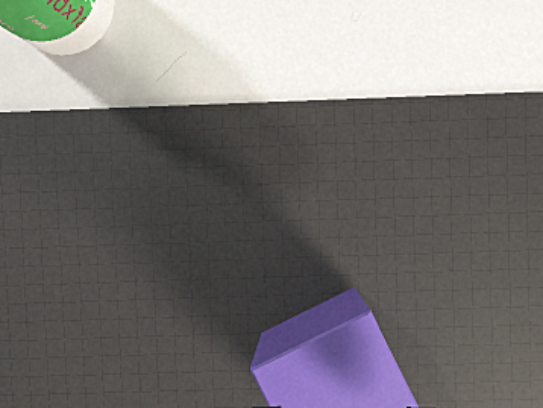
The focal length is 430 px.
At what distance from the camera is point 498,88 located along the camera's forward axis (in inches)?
7.08

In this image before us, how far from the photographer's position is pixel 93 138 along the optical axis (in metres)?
0.19

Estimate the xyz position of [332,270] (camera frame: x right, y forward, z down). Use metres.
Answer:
(0.026, 0.182, 0.029)

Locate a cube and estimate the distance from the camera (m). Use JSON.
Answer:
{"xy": [332, 386], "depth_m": 0.138}

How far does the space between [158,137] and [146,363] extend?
98 millimetres

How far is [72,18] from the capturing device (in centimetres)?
17.1

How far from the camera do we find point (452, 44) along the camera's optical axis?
182mm

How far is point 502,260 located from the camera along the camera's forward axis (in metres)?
0.18

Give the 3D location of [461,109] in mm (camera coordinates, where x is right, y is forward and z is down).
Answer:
(81, 180, -39)

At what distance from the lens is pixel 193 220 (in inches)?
7.36

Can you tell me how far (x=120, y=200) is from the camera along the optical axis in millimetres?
189

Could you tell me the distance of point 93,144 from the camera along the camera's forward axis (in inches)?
7.50
